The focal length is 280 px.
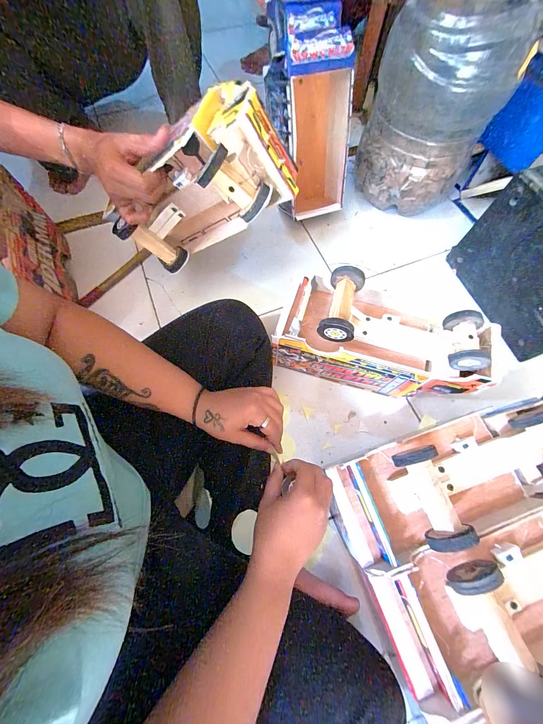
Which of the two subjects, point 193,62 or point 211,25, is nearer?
point 193,62

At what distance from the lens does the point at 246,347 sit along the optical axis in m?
0.43

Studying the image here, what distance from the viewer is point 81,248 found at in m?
0.69

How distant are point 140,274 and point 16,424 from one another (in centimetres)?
53.7

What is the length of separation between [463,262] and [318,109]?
0.44 m

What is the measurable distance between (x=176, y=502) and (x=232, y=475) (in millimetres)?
88

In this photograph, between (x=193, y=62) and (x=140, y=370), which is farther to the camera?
(x=193, y=62)

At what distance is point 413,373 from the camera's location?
1.357 feet

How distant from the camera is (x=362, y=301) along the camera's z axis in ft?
1.60

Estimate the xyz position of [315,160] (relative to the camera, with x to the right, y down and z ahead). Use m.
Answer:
(0.103, -0.468, 0.640)

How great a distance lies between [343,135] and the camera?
570 mm

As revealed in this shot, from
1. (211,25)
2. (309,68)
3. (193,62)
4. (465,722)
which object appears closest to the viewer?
(465,722)

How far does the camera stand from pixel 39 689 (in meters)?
0.12

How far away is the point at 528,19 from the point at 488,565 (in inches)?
28.99

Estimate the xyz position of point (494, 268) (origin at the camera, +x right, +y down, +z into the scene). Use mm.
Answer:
(445, -187, 551)

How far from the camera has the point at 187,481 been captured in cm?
42.0

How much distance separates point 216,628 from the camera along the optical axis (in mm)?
244

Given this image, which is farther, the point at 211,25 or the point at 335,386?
the point at 211,25

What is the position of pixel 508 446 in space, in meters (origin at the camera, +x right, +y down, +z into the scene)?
(0.324, 0.116, 0.377)

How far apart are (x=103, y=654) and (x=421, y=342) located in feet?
1.62

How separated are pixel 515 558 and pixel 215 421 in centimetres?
40.3

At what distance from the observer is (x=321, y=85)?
0.54 m

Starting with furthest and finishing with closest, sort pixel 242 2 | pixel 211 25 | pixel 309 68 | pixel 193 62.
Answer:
pixel 211 25, pixel 242 2, pixel 193 62, pixel 309 68
